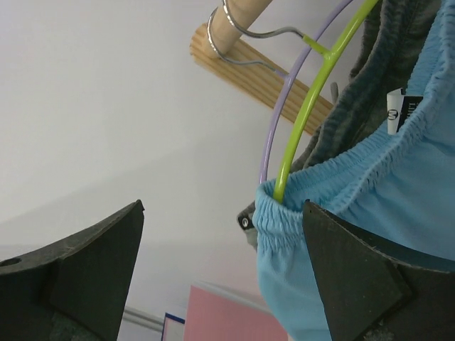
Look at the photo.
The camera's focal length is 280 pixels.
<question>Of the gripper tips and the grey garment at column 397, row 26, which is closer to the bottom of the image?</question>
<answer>The gripper tips are nearer the bottom of the image than the grey garment at column 397, row 26.</answer>
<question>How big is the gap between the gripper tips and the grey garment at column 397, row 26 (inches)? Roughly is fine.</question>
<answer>Close to 9 inches.</answer>
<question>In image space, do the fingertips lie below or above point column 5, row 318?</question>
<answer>In the photo, the fingertips are above point column 5, row 318.</answer>
